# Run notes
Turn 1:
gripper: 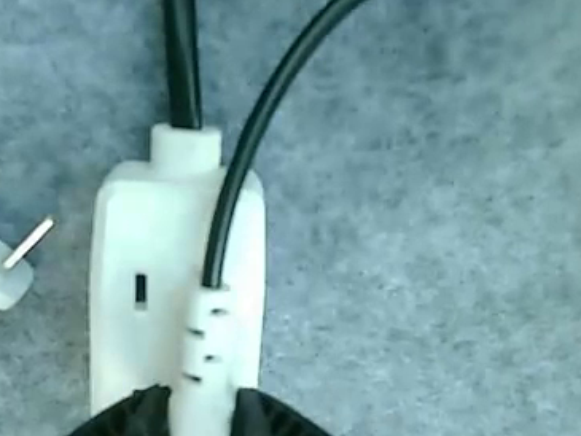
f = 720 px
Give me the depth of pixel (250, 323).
About 13.5 cm.
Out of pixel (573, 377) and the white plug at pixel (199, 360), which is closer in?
The white plug at pixel (199, 360).
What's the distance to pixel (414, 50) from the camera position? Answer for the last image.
About 13.3 cm.
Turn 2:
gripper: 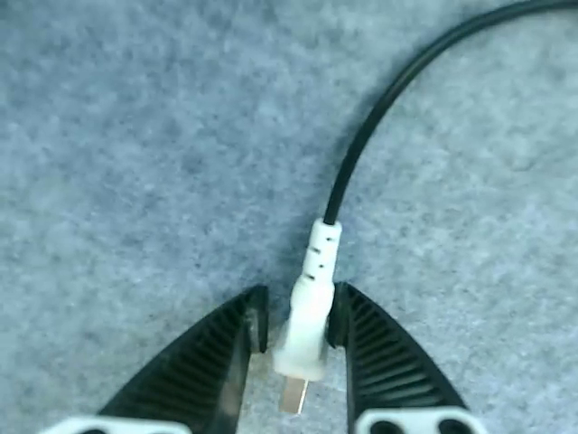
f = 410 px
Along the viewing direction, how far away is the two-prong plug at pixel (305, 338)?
About 11.8 cm.
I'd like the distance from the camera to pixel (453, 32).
About 11.4 cm.
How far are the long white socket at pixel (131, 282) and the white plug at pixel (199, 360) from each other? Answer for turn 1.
About 2.2 cm.
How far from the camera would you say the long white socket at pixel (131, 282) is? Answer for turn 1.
About 13.1 cm.
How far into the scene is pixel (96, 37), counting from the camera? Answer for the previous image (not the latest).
About 12.5 cm.
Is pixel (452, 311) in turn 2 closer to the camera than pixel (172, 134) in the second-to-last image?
Nope.
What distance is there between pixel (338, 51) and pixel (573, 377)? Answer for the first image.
About 9.2 cm.
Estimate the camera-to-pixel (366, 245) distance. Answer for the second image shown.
About 13.6 cm.
